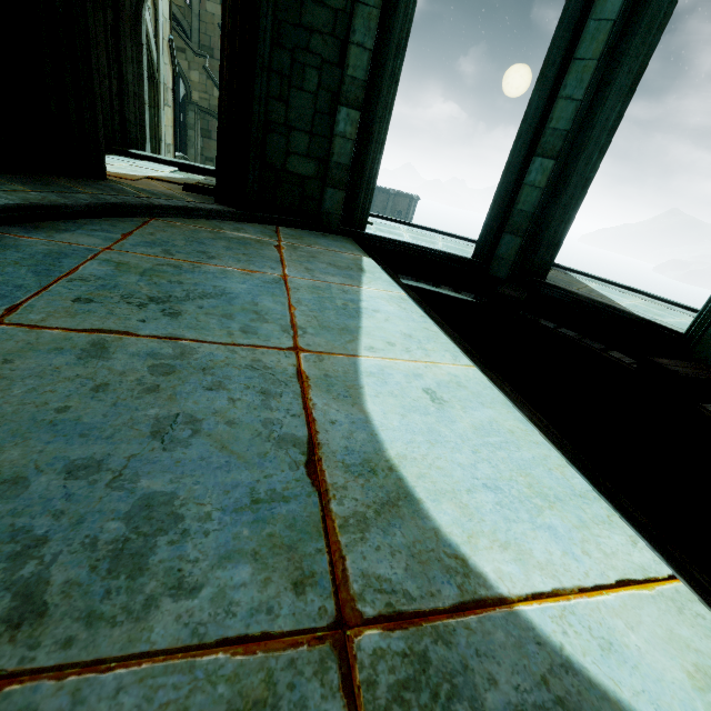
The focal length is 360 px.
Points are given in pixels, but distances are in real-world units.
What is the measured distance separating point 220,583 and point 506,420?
1753 millimetres

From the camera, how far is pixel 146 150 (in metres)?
10.4

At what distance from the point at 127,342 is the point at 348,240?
4914 millimetres

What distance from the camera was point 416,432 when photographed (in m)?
1.86

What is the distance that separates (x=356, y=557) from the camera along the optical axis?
3.90 feet

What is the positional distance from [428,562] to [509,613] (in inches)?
11.0

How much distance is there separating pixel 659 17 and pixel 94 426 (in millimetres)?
7795

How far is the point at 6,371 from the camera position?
1.59 m

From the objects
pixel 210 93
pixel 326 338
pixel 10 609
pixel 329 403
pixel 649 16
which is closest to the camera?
pixel 10 609

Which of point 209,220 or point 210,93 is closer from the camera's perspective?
point 209,220

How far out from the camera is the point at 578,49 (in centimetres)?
504

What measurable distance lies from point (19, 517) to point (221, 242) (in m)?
3.78

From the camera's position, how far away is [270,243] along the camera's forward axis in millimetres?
4816

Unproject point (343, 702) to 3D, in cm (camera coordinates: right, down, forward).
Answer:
(-3, 84, 86)

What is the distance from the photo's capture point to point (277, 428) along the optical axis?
5.43ft

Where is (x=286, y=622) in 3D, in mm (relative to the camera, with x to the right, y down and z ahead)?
(-191, 736, 979)

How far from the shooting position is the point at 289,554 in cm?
115

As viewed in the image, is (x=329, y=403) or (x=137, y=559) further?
(x=329, y=403)

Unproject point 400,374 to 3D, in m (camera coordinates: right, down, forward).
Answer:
(0.30, 0.13, 2.38)

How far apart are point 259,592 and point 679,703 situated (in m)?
1.25

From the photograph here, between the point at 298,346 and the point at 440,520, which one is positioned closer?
the point at 440,520

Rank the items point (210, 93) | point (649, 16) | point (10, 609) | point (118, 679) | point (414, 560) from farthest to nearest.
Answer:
point (210, 93), point (649, 16), point (414, 560), point (10, 609), point (118, 679)

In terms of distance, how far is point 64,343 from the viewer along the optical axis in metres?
1.86
